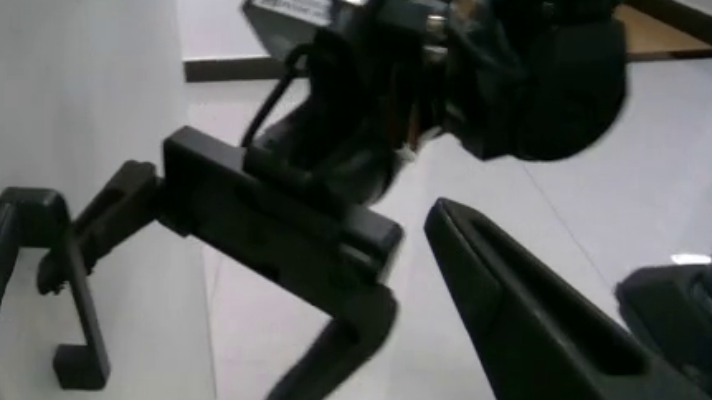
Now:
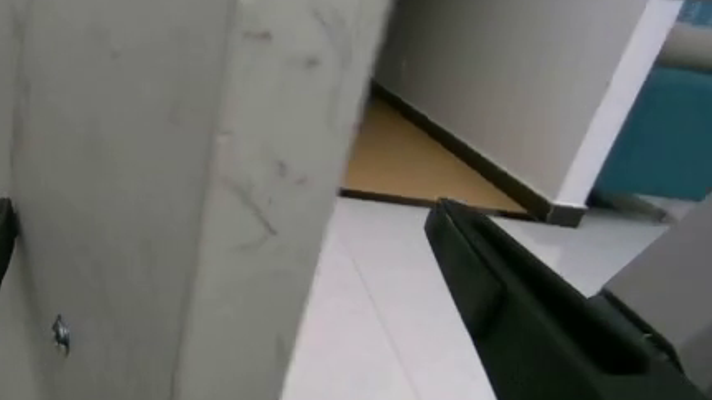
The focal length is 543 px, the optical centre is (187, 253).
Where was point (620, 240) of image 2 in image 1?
out of view
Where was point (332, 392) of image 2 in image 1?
hidden
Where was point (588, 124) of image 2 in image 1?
out of view
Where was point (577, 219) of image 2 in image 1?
out of view
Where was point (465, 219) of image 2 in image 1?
on the gripper
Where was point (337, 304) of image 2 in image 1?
[500, 181]
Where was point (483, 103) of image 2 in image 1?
out of view
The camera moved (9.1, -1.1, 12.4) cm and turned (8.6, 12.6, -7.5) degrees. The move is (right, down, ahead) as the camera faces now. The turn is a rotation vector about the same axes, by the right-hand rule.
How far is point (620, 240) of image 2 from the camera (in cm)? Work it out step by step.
In image 1: out of view, so can't triangulate
Estimated depth ~ 183.0 cm
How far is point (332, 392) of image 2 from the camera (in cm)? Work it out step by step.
In image 1: hidden, so can't triangulate
Estimated depth ~ 103.4 cm
